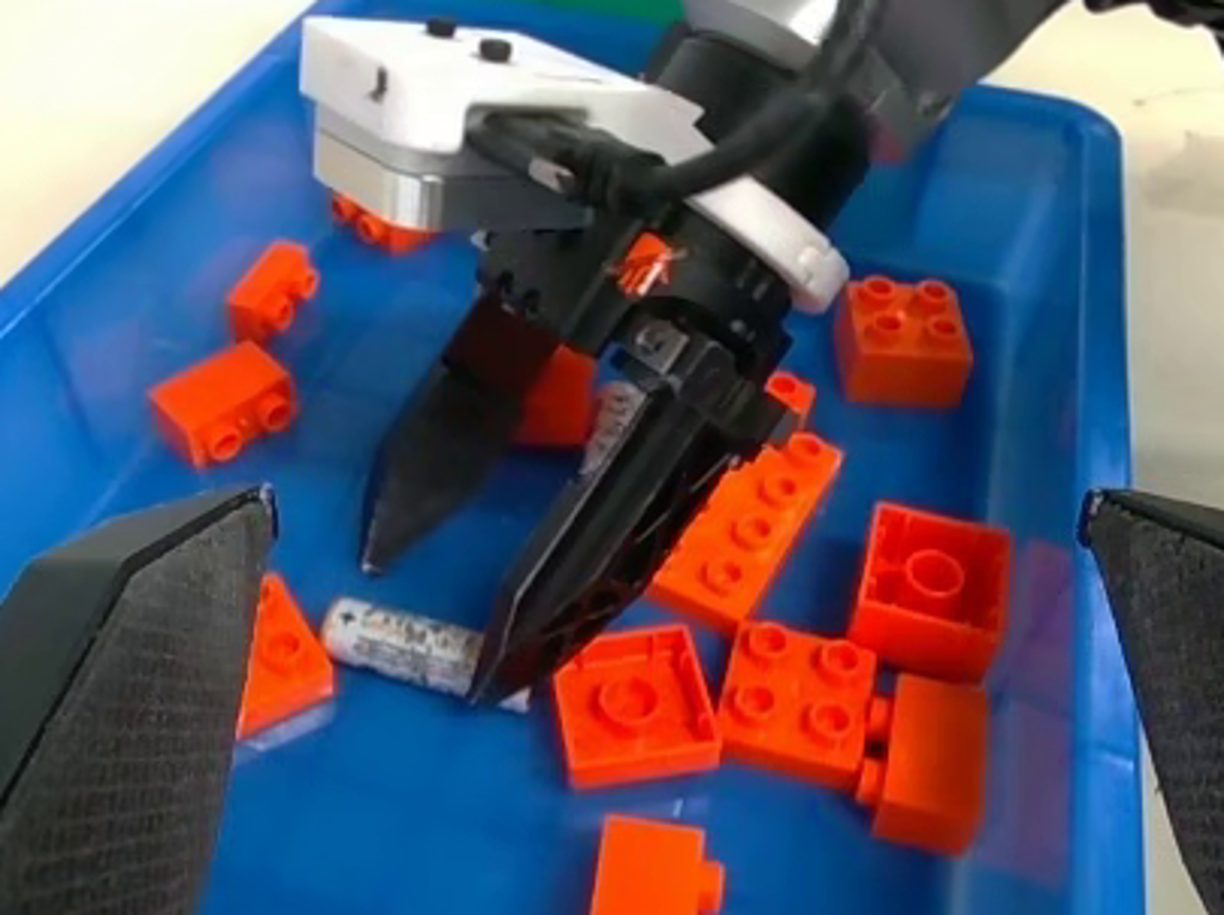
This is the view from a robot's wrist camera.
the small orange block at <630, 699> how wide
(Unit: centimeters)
I'd say 2.9 centimeters.
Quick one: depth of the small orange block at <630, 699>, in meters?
0.238 meters from the camera.
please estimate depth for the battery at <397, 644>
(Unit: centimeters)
It's about 25.0 centimeters away.
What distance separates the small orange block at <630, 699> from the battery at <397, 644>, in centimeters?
I'd say 5.0 centimeters.
